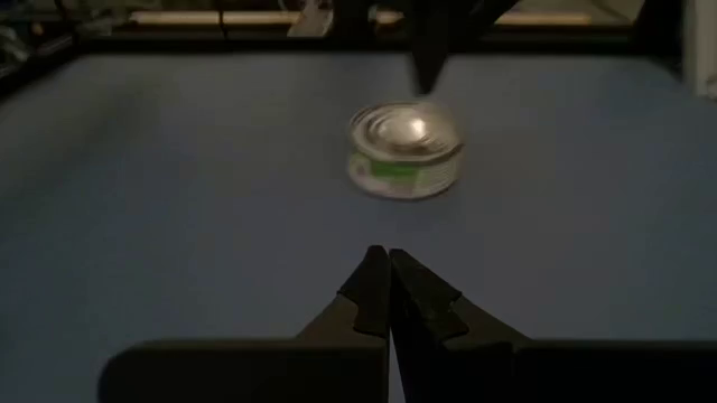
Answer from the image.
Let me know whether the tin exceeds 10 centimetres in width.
No.
